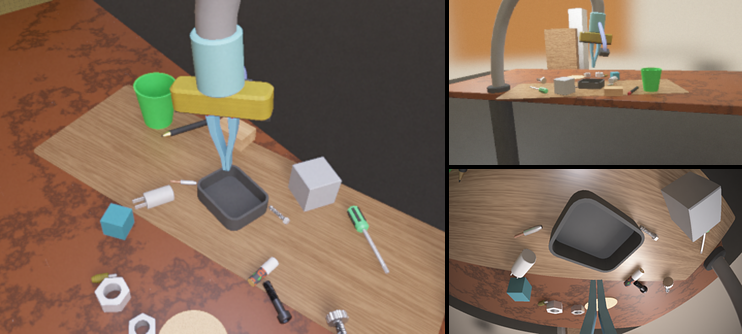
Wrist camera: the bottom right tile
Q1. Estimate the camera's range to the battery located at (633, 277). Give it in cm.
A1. I'd estimate 24.2 centimetres.

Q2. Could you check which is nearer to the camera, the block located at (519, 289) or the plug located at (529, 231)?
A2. It looks like the plug is nearer.

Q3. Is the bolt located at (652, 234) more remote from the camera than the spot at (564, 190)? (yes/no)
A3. Yes.

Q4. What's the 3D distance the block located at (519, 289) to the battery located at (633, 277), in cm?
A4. Around 21.6 centimetres.

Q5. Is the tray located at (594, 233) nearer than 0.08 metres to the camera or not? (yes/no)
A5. No.

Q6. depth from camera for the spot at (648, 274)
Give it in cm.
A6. 26.7 centimetres, roughly.

